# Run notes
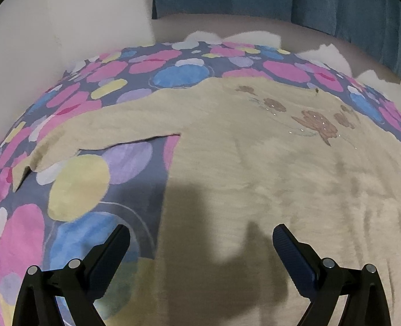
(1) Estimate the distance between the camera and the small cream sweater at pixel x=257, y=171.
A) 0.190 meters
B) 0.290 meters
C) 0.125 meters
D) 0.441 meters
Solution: A
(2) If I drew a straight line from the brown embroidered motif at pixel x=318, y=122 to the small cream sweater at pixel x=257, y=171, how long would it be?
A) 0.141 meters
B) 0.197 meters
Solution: B
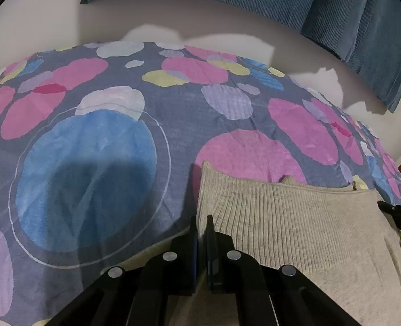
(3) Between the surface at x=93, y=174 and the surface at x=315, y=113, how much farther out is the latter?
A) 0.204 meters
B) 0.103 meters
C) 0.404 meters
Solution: A
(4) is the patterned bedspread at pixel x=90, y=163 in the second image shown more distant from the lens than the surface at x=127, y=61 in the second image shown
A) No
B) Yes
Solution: A
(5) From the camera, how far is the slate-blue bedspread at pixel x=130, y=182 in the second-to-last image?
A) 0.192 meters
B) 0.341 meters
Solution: A
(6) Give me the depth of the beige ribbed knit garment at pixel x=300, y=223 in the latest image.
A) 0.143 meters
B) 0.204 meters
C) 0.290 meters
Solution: A
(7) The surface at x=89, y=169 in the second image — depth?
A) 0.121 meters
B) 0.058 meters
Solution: A
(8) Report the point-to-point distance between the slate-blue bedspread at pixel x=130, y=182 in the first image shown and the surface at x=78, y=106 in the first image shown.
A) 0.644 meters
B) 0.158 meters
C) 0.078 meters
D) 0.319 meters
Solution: D
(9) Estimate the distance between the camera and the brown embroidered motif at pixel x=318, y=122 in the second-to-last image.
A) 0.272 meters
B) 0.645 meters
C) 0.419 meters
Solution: A
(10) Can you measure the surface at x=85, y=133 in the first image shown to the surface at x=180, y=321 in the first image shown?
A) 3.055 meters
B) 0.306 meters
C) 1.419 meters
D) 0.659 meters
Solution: B
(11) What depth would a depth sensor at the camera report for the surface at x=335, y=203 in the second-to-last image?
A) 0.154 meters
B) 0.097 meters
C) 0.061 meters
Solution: A
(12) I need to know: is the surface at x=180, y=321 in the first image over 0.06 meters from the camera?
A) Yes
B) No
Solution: A
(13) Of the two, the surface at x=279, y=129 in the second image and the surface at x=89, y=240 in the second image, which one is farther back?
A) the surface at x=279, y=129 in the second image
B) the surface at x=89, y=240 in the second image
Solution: A
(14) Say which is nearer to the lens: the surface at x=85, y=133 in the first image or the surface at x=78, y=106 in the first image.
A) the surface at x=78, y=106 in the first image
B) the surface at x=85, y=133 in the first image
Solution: B
